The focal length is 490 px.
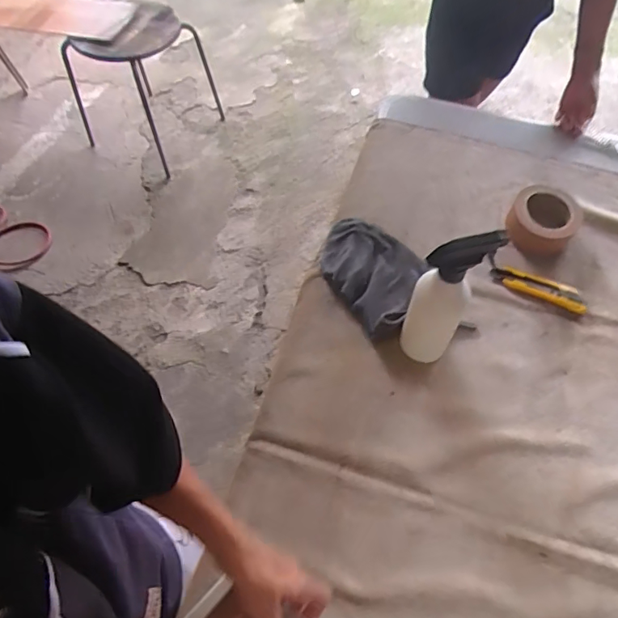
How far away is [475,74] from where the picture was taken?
1.181m

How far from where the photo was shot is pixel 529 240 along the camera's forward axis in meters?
0.835

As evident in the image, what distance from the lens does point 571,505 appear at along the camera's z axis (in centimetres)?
61.0

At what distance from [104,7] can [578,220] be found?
5.002ft

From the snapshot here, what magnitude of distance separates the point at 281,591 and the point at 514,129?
0.935 metres

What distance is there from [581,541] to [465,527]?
13.7 centimetres

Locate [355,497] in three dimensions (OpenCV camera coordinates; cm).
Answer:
(5.9, 23.9, 62.3)

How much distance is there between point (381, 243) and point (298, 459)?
0.368 metres

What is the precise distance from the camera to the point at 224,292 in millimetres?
1712

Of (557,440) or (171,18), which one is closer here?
(557,440)

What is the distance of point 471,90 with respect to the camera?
48.00 inches

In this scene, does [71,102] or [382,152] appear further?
[71,102]

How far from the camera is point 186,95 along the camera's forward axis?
2.299 m

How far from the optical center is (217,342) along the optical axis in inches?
62.27

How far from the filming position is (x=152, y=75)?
241.9 centimetres

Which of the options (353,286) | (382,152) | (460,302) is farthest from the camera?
(382,152)

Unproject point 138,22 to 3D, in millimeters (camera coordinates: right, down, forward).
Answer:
(-554, -933, 1598)

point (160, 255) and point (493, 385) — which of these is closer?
point (493, 385)

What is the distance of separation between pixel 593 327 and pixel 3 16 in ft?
6.813

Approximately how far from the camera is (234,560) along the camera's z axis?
436mm

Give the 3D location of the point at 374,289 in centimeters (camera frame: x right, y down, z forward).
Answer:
(10.3, -3.0, 76.7)

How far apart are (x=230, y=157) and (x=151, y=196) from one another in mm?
376

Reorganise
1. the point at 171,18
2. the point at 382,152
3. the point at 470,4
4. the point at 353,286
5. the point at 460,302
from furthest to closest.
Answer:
the point at 171,18 > the point at 470,4 > the point at 382,152 > the point at 353,286 > the point at 460,302
